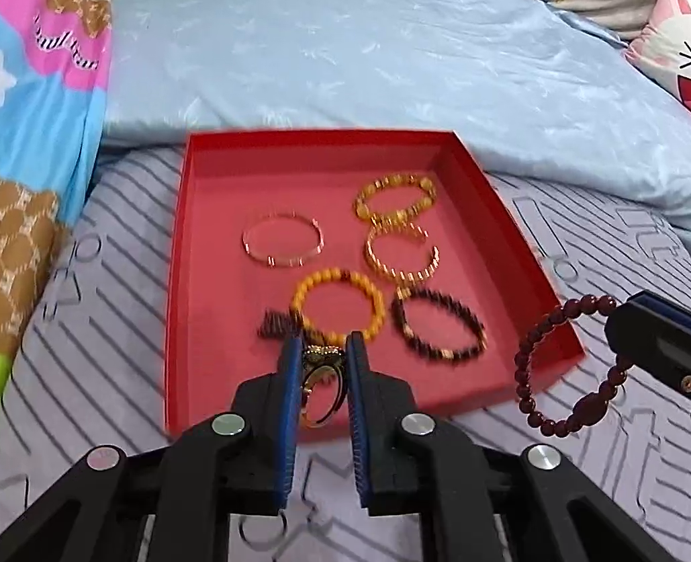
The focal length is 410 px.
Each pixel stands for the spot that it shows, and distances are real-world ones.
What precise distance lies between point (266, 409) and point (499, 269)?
0.262 metres

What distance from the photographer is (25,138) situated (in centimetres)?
27.6

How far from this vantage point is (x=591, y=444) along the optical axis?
23.9 cm

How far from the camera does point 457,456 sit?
0.239 ft

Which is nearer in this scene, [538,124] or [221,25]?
[538,124]

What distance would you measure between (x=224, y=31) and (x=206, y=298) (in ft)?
1.287

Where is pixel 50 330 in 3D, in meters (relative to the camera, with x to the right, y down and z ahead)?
(-0.202, 0.040, 0.231)

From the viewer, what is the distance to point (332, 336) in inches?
10.37

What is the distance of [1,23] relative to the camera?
0.236 metres

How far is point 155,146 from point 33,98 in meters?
0.144

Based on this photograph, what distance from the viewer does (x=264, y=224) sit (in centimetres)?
31.8

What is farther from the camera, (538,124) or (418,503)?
(538,124)

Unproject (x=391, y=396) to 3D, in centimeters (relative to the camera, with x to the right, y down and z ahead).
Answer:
(1.1, 2.7, 9.3)

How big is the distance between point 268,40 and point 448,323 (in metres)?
0.408

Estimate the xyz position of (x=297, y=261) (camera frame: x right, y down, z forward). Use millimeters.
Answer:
(-35, -14, 299)

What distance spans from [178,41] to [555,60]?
640 millimetres

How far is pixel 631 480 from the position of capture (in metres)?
0.222

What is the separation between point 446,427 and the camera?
81 mm

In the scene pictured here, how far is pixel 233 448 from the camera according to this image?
7.7cm

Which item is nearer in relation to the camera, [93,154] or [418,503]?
[418,503]

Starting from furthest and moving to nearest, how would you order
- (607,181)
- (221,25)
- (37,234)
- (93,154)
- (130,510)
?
1. (221,25)
2. (607,181)
3. (93,154)
4. (37,234)
5. (130,510)

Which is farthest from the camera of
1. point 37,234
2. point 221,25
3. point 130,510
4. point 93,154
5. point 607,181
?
point 221,25

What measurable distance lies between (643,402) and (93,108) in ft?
1.811
